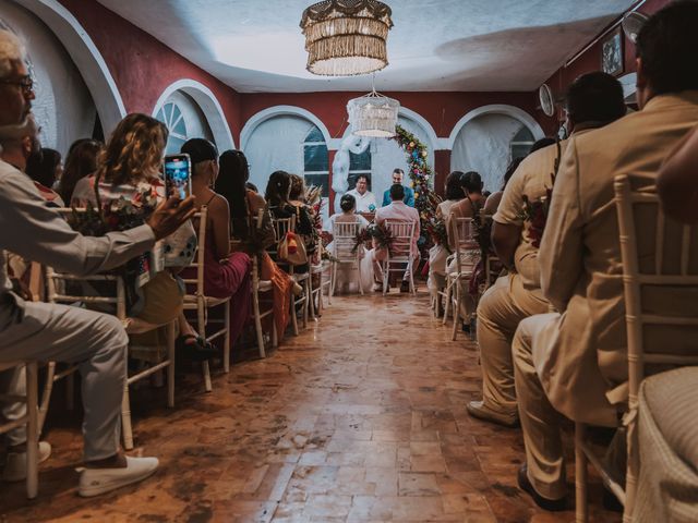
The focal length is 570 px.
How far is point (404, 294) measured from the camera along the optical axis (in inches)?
266

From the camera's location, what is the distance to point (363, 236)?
6562 mm

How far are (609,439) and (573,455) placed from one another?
0.60ft

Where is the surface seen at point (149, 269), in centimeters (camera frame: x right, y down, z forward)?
(-77, 3, 221)

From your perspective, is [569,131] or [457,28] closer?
[569,131]

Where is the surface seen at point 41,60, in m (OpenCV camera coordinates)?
(-2.84, -1.86, 5.32)

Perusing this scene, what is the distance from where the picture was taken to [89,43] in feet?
17.4

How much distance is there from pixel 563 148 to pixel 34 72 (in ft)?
16.3

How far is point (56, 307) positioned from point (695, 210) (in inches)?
65.4

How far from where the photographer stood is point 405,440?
2.24 m

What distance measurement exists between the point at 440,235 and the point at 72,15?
3.75m

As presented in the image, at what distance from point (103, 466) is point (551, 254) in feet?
4.88

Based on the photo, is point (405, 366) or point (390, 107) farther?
point (390, 107)

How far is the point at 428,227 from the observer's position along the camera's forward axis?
206 inches

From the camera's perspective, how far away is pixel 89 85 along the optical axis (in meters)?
5.69

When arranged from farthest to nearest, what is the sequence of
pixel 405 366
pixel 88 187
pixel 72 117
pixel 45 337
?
pixel 72 117
pixel 405 366
pixel 88 187
pixel 45 337

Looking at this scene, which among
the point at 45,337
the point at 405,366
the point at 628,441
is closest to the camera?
the point at 628,441

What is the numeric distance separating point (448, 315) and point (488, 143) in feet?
17.1

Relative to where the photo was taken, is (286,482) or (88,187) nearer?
(286,482)

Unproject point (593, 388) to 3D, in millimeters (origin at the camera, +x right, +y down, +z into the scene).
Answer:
(542, 282, 1272)

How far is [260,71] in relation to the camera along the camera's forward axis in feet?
26.6

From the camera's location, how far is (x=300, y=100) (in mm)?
9523

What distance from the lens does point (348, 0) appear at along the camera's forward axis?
3.99 m
